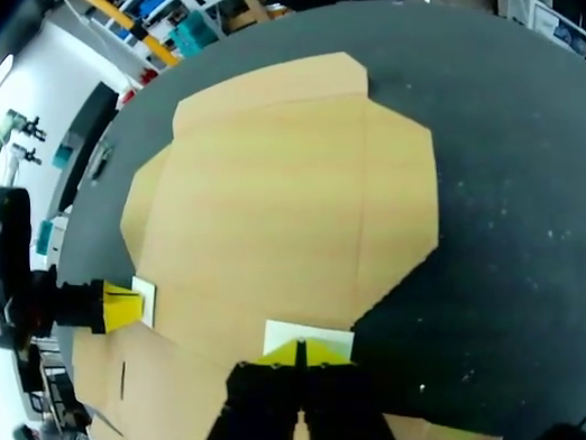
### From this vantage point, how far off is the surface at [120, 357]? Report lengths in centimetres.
15.4cm

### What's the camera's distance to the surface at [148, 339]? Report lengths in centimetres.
14.3cm

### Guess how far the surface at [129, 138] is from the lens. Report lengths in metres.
0.316m

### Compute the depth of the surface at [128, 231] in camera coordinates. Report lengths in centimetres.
18.5cm

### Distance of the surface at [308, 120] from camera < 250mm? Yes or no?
yes

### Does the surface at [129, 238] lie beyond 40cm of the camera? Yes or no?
no

